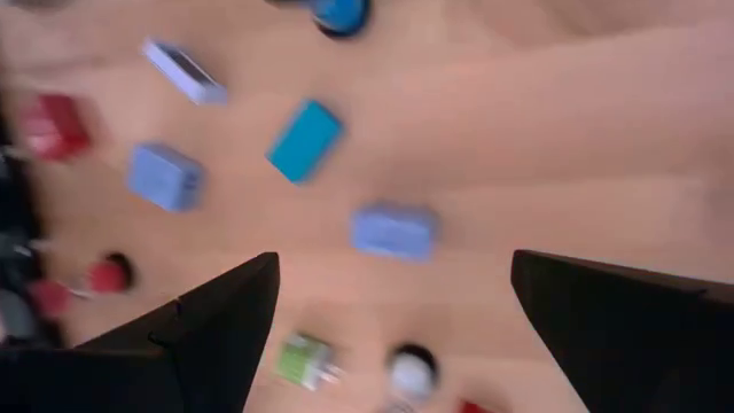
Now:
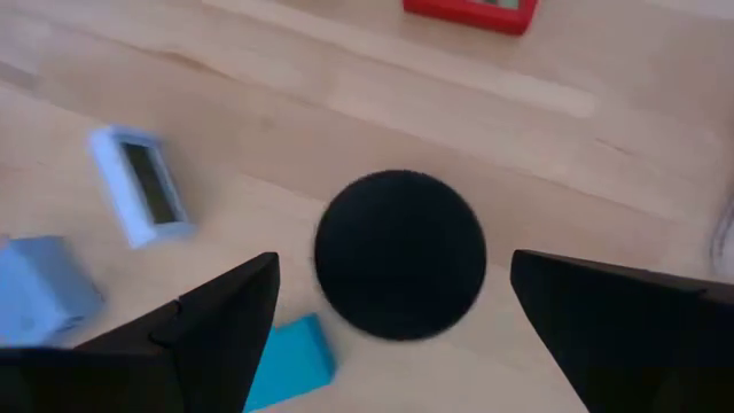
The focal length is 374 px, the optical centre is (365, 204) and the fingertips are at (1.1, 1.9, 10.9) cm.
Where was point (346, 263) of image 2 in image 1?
out of view
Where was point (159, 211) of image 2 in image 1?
[201, 80]
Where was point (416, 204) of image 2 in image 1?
out of view
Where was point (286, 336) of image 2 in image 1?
[301, 123]
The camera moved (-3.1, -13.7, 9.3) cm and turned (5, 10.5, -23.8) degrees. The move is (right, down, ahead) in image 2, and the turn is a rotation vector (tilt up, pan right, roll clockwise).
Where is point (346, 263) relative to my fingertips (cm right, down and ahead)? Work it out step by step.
In image 1: out of view, so can't triangulate
Depth ≈ 9.9 cm
Right of the camera = (x - centre x) · depth / focal length = (346 - 365) · 9.9 / 374 = -0.5 cm
Down from the camera = (y - centre y) · depth / focal length = (263 - 204) · 9.9 / 374 = 1.6 cm
Offset = (right, down, depth) - fingertips = (-0.5, 1.6, 9.9) - (1.1, 1.9, 10.9) = (-1.6, -0.3, -1.0) cm
Between the fingers? yes
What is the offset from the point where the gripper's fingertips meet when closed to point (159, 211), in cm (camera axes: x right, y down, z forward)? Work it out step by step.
In image 1: (201, 80)
Lens distortion: small
Without the rotation = (201, 80) rotated by (-5, -10.5, 23.8) degrees = (185, 33)
Shift in y = 33 - 211 = -178 px
Pixels from centre = 33 - 204 = -171 px
Depth = (focal length · move down - pixels from centre · move ahead) / shift = (374 · (-13.7) - (-171) · 9.3) / (-178) = (-5123.8 - (-1590.3)) / (-178) = -3533.5 / (-178) = 19.9 cm
Right of the camera = (x - centre x) · depth / focal length = (159 - 365) · 19.9 / 374 = -11.0 cm
Down from the camera = (y - centre y) · depth / focal length = (211 - 204) · 19.9 / 374 = 0.4 cm
Offset = (right, down, depth) - fingertips = (-11.0, 0.4, 19.9) - (1.1, 1.9, 10.9) = (-12.1, -1.5, 9.0) cm
Between the fingers? no
